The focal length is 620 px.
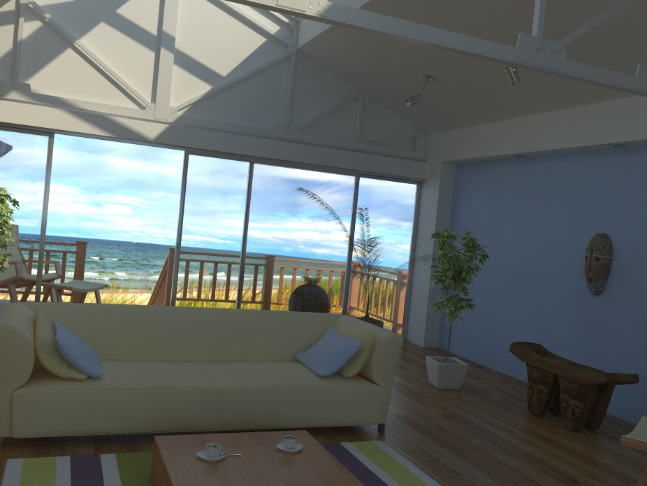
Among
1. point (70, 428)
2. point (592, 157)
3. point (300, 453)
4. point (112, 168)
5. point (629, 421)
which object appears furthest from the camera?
point (112, 168)

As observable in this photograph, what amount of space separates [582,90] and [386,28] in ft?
9.50

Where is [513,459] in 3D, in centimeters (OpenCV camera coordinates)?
(116, 132, 381)

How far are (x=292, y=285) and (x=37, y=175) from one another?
2900 mm

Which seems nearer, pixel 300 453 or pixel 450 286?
pixel 300 453

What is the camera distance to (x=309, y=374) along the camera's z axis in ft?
13.0

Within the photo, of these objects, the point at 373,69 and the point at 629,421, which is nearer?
the point at 629,421

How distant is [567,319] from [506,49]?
3.20m

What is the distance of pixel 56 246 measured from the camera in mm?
12099

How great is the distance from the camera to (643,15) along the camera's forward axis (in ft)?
13.1

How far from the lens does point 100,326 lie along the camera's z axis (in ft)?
12.9

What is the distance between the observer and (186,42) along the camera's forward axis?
646 centimetres

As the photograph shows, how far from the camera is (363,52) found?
6.25 m

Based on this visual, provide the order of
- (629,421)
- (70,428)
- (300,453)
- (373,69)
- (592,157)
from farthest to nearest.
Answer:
(373,69), (592,157), (629,421), (70,428), (300,453)

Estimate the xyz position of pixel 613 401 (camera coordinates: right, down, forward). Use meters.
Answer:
(2.36, 1.29, 5.10)

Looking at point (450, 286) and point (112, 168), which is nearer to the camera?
point (450, 286)

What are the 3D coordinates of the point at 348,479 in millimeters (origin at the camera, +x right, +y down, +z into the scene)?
(108, 1036, 2730)

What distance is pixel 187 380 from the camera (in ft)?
11.7

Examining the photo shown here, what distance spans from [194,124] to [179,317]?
9.60 ft

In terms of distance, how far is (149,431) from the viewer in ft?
11.2

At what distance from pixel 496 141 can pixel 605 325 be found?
2171 mm

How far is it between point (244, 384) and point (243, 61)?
4173 millimetres

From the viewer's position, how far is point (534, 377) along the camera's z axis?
16.1ft
